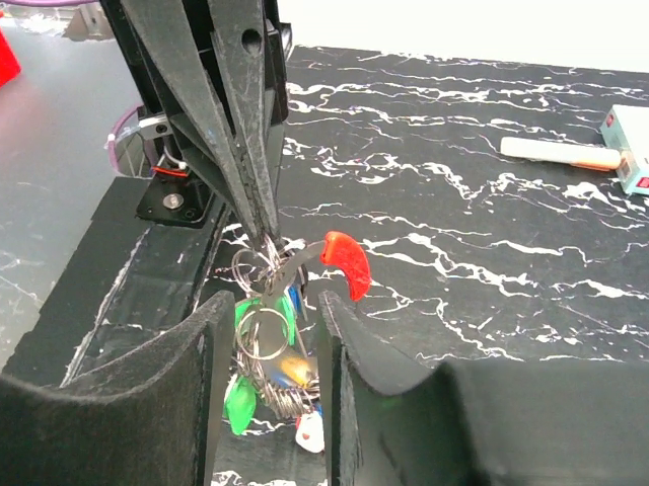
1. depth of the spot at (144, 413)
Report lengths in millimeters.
Approx. 59 mm
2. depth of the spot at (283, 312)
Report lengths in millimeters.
Approx. 196 mm
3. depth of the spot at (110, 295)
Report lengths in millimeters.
Approx. 363 mm
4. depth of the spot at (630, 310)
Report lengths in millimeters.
Approx. 380 mm
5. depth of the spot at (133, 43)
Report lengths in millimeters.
Approx. 178 mm
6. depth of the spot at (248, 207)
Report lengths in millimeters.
Approx. 176 mm
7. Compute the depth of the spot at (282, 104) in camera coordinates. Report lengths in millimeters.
Approx. 226 mm
